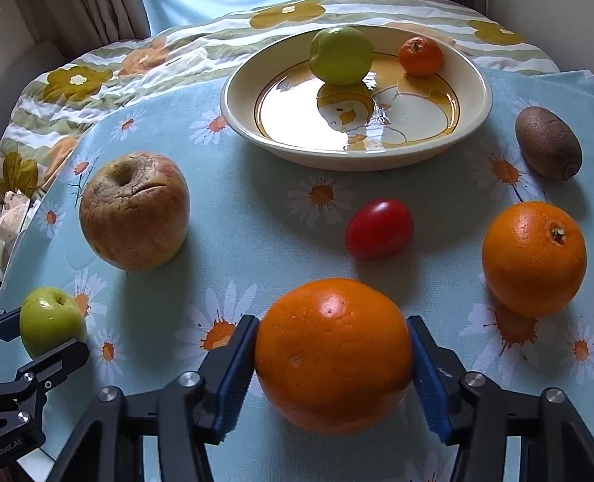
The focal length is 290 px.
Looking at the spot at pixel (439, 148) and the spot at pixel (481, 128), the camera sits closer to the spot at pixel (439, 148).
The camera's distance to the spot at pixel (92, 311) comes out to 171mm.
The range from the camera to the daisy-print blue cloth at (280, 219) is 173mm.
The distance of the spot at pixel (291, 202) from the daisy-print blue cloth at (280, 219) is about 13mm.
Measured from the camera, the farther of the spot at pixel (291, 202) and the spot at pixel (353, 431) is the spot at pixel (291, 202).
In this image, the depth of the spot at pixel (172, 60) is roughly 786mm.
